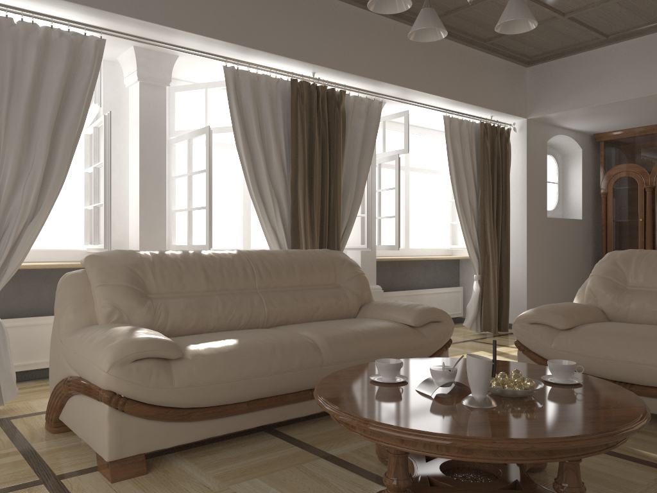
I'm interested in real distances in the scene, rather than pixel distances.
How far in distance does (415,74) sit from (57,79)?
2965 mm

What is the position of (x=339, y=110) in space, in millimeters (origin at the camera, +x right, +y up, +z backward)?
(91, 1099, -4608)

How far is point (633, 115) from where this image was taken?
236 inches

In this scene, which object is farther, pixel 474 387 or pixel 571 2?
pixel 571 2

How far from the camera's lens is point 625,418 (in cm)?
174

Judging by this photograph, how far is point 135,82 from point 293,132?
1.19 metres

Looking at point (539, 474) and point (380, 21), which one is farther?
point (380, 21)

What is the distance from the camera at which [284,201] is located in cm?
437

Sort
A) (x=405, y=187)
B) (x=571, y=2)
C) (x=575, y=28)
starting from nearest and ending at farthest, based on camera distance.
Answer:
(x=571, y=2)
(x=575, y=28)
(x=405, y=187)

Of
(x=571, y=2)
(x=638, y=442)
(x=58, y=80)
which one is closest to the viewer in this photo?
(x=638, y=442)

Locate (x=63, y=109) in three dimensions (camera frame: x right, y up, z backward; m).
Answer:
(-1.59, 0.82, -3.41)

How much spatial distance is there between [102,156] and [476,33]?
11.5 ft

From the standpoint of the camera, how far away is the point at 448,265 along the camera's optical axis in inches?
265

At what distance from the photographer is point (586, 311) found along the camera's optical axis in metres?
3.42

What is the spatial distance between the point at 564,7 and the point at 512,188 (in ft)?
6.80

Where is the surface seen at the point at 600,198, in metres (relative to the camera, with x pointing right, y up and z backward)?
(3.45, 0.62, -7.23)

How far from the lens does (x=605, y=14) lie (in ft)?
16.0

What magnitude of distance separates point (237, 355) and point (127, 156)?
2.41 m

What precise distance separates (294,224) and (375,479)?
2418 mm

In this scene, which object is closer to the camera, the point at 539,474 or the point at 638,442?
the point at 539,474

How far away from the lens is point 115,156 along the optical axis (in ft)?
14.0

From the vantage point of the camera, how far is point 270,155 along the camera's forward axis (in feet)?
14.1

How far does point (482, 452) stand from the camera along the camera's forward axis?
1.60m
